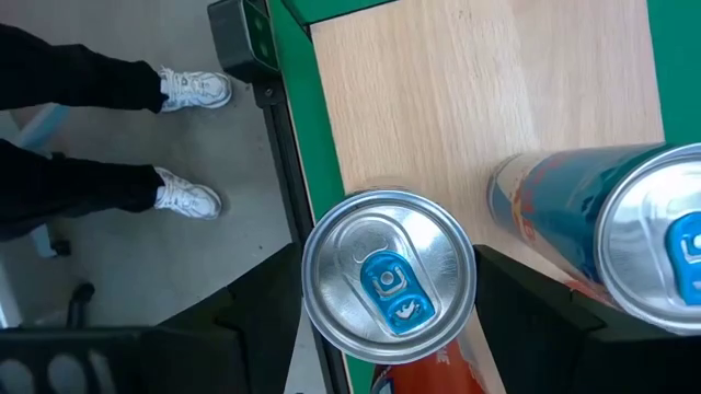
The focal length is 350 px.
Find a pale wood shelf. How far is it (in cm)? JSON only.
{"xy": [494, 99], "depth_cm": 21.7}
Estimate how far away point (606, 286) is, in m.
0.097
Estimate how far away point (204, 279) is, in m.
1.177
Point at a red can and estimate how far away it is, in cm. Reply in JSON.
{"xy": [390, 278], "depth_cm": 8.6}
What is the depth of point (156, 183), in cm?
107.8
